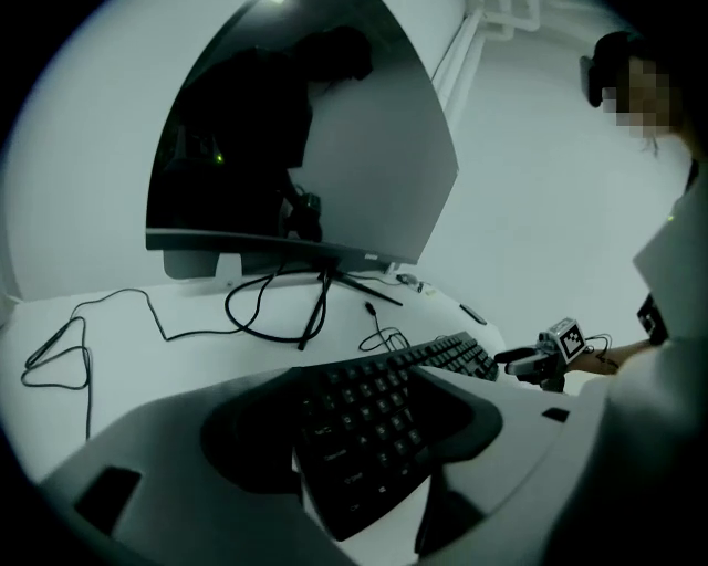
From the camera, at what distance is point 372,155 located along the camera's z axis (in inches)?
7.54

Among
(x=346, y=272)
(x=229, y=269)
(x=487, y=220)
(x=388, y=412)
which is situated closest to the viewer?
(x=388, y=412)

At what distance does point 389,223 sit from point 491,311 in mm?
845

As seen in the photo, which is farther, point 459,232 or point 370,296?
point 459,232

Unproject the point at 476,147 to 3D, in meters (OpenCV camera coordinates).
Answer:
(0.658, -0.761, 0.653)

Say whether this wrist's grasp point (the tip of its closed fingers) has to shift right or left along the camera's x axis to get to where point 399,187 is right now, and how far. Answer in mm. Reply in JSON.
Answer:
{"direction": "right", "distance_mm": 69}

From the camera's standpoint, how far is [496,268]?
0.726m

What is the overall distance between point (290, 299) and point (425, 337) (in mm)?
298

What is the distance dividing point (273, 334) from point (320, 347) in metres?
0.063

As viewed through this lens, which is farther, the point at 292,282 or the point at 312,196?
the point at 292,282

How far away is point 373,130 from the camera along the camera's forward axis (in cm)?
16.8

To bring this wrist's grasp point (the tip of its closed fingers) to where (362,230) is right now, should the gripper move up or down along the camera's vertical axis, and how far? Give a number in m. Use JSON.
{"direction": "up", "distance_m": 0.141}

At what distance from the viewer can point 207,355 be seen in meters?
0.131

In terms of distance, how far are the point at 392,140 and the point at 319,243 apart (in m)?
0.188

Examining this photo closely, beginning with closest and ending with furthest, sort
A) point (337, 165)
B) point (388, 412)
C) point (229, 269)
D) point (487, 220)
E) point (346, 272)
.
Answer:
1. point (388, 412)
2. point (337, 165)
3. point (229, 269)
4. point (346, 272)
5. point (487, 220)

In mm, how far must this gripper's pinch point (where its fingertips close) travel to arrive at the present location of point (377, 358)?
89

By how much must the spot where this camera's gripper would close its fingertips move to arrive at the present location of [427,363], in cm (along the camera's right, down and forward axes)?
(9.0, 5.7, 10.1)

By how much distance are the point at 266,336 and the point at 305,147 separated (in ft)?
0.690

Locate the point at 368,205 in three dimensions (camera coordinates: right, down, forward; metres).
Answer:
(0.018, -0.122, 0.242)

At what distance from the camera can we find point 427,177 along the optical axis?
12.82 inches

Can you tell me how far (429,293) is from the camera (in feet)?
2.402

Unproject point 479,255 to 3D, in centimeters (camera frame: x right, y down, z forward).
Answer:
(64.7, -15.2, 76.7)

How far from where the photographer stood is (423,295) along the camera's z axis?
0.655m

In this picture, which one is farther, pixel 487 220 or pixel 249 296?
pixel 487 220

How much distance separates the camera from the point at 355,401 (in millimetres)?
128

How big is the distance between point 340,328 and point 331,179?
21.5 cm

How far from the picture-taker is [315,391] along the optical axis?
12.6cm
